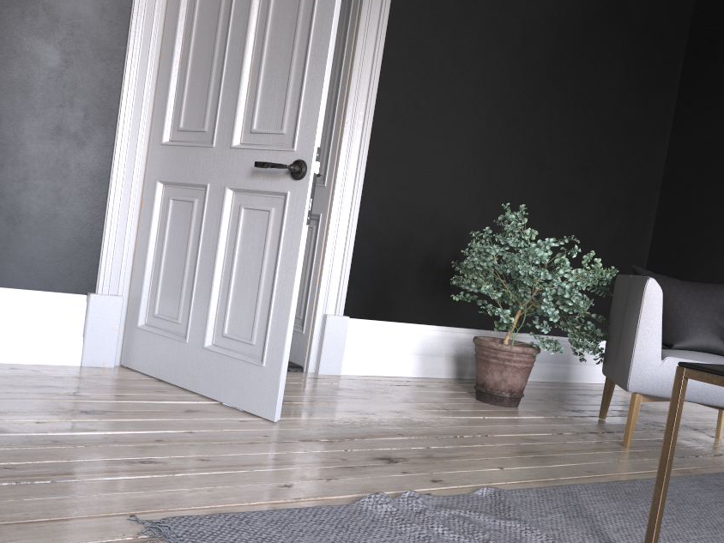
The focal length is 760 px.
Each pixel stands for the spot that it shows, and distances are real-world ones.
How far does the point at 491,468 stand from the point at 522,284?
1727 millimetres

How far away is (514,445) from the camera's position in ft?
10.5

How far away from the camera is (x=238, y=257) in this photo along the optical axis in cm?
318

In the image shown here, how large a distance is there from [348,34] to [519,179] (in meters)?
1.52

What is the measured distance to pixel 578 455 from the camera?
3204 millimetres

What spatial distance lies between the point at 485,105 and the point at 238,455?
3089mm

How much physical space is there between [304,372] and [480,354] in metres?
0.98

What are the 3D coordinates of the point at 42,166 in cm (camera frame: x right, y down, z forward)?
(-139, -46, 334)

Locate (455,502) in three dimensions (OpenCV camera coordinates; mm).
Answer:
(283, 701, 2280)

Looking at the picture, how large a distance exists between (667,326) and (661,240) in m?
2.31

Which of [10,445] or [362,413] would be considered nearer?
[10,445]

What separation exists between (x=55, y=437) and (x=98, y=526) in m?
0.72

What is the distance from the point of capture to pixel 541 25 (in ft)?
16.4

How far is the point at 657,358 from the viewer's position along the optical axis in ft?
11.5

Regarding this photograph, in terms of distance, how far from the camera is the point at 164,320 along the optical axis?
11.4 ft

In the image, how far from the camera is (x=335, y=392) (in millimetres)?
3780

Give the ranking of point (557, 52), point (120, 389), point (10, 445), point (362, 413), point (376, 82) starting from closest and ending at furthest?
1. point (10, 445)
2. point (120, 389)
3. point (362, 413)
4. point (376, 82)
5. point (557, 52)

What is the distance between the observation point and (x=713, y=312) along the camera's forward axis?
148 inches

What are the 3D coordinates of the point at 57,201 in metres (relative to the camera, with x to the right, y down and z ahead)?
(-1.35, -0.31, 3.39)

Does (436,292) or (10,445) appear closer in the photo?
(10,445)

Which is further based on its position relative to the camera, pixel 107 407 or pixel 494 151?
pixel 494 151

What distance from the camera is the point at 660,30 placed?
5709 millimetres

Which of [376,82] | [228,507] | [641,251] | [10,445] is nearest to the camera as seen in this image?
[228,507]
